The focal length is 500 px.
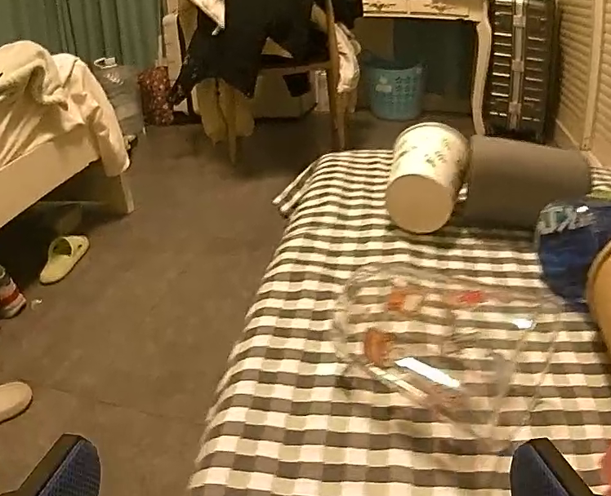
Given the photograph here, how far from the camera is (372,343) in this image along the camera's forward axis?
27.8 cm

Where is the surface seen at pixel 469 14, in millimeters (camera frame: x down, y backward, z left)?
(-1082, -2039, -738)

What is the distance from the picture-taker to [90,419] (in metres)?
0.89

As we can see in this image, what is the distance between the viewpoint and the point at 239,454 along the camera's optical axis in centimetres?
21.5

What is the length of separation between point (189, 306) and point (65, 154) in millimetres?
607

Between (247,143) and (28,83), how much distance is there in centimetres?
126.0

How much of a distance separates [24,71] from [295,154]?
1226 millimetres

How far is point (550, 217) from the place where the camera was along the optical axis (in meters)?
0.31

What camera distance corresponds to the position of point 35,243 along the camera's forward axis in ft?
5.02

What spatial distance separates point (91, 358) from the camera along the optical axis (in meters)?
1.04

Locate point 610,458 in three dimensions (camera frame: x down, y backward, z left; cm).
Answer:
(8.2, -16.4, -12.5)

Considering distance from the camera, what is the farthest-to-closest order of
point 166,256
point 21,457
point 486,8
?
point 486,8 > point 166,256 > point 21,457

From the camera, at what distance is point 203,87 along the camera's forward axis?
6.562ft

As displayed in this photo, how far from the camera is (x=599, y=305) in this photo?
24.6cm

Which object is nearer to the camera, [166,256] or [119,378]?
[119,378]

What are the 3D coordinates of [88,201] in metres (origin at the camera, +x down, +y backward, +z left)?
(-0.181, -1.692, 0.777)

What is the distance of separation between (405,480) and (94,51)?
361.9 centimetres

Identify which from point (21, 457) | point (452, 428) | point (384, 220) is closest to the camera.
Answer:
point (452, 428)

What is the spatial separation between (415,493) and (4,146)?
1.30m

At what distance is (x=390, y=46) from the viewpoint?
2517 millimetres

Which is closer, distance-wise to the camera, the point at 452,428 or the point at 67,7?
the point at 452,428

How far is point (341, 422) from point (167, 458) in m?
0.70
